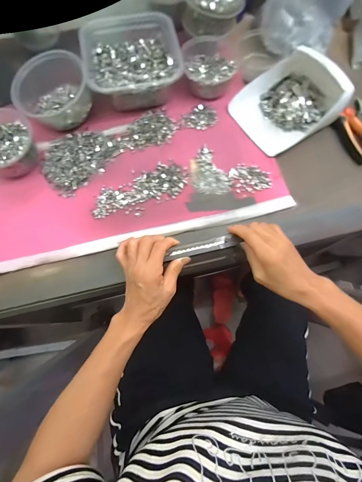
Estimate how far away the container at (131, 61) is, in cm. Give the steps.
Opposite edges: (82, 61), (183, 61)
Real size ≈ 19.6 cm
Size in the image = 183 - 82 = 101 px
Focal length ≈ 250 px
Distance = focal length * real size / size in the image = 250 * 19.6 / 101 = 48.5 cm
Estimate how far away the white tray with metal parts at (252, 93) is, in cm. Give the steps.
Opposite edges: (247, 135), (338, 67)
Real size ≈ 21.4 cm
Size in the image = sqrt((338 - 247)^2 + (135 - 67)^2) = 114 px
Distance = focal length * real size / size in the image = 250 * 21.4 / 114 = 46.9 cm
